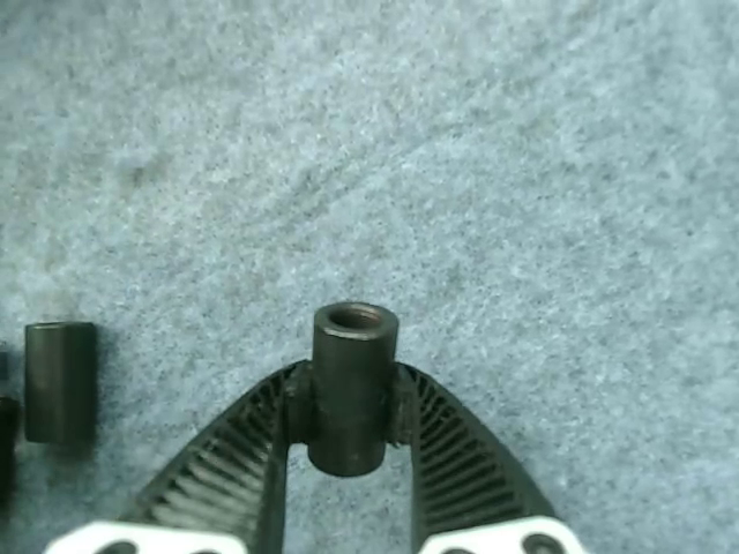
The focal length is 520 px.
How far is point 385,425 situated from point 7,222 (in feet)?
0.47

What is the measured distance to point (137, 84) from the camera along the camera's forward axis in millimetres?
167

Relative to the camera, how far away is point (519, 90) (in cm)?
15.3

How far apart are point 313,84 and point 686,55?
0.11m

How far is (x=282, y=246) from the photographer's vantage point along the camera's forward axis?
16.0cm

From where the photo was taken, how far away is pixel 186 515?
7.8cm

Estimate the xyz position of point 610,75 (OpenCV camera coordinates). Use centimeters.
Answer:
(6.5, -5.8, 15.0)

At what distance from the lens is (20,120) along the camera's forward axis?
171mm

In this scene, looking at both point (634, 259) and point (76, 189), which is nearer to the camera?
point (634, 259)

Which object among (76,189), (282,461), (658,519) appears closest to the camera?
(282,461)

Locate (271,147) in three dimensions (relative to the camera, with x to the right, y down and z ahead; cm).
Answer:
(-3.4, -4.0, 16.1)

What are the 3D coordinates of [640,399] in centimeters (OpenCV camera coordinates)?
(7.2, 3.4, 14.6)

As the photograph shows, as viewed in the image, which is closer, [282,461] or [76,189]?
[282,461]

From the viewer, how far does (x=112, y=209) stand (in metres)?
0.17

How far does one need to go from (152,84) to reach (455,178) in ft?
0.33

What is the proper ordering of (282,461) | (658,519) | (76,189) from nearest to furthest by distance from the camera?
(282,461) → (658,519) → (76,189)

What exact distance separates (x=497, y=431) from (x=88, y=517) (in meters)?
0.13

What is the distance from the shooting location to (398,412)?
0.11 m

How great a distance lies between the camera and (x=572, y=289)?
14.9 centimetres

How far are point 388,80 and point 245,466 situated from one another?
11.7 centimetres

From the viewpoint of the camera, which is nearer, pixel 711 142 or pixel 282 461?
pixel 282 461

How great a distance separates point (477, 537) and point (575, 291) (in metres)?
0.09

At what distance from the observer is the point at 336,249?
6.21 inches
